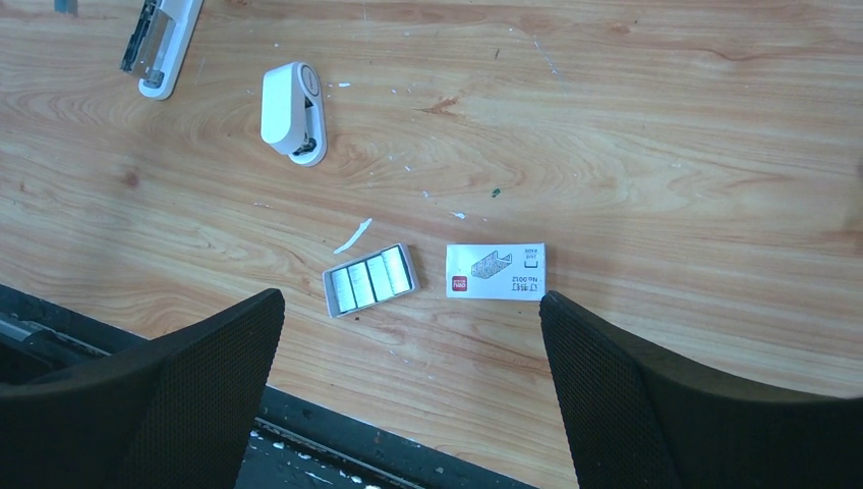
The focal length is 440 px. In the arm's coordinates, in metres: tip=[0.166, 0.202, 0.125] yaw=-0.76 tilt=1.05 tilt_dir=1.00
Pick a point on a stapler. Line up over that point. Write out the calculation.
Stapler: pixel (292, 104)
Going straight down, the gripper lands at: (480, 303)
Gap right in the picture ≈ -0.107 m
Gap up in the picture ≈ 0.121 m
Picture right, in the arm's axes = (cos(yaw), sin(yaw)) = (cos(-0.76), sin(-0.76)) = (0.725, -0.689)
Picture up, in the arm's axes = (-sin(yaw), cos(yaw)) = (0.689, 0.725)
Move = gap right × picture right + gap up × picture up = -0.107 × (0.725, -0.689) + 0.121 × (0.689, 0.725) = (0.006, 0.161) m
Goal = tip + move = (0.166, 0.202) + (0.006, 0.161) = (0.172, 0.363) m
Distance to move = √(0.006² + 0.161²) = 0.161 m
Lined up before moving (within 0.02 m)? 0.161 ≥ 0.02, so no
